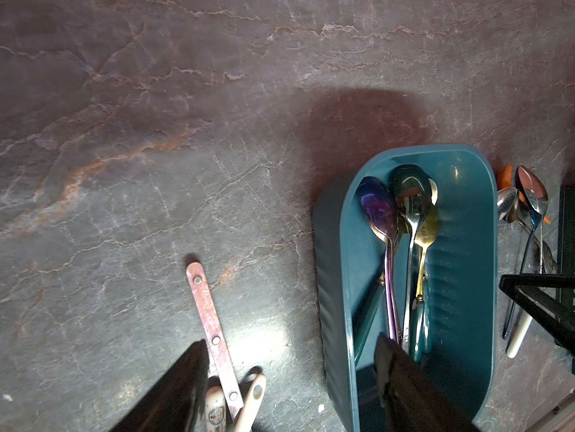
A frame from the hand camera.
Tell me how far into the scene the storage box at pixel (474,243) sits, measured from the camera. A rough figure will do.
23 cm
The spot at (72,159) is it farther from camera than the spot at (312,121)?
no
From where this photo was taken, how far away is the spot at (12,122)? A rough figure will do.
14 cm
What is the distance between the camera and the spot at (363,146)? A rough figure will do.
23 cm
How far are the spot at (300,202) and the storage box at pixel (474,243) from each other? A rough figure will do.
17 cm
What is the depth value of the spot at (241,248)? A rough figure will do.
20 cm
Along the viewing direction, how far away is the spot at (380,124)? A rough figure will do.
24 cm
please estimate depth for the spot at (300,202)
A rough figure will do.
21 cm
